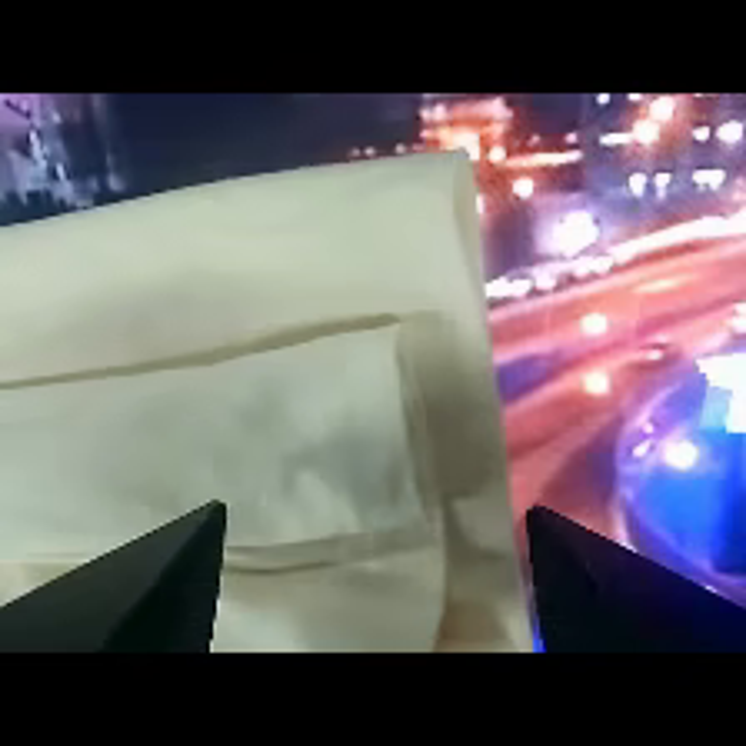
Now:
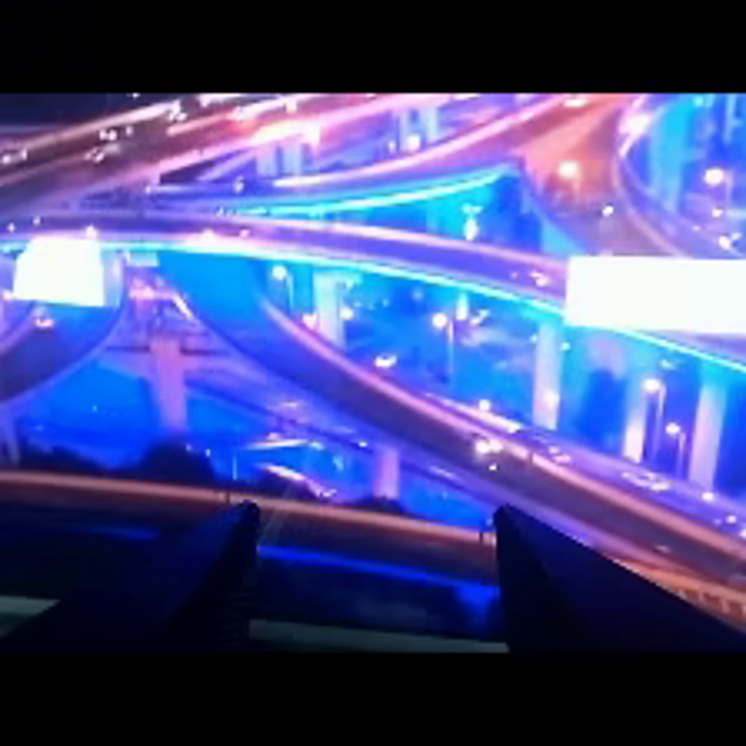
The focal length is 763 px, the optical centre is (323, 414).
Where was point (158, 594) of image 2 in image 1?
on the gripper
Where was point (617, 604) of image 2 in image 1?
on the gripper
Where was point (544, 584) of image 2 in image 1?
on the gripper
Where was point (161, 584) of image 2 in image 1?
on the gripper
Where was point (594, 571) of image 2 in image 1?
on the gripper
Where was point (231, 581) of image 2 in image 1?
on the gripper
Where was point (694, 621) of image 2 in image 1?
on the gripper
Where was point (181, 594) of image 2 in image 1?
on the gripper
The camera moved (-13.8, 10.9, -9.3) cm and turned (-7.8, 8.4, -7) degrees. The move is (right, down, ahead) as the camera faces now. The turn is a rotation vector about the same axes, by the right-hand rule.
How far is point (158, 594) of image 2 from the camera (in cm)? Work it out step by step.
Match in image 1: it moves with the camera, so can't triangulate
Depth ≈ 11.9 cm
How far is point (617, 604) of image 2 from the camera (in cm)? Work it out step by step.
Match in image 1: it moves with the camera, so can't triangulate
Depth ≈ 11.5 cm
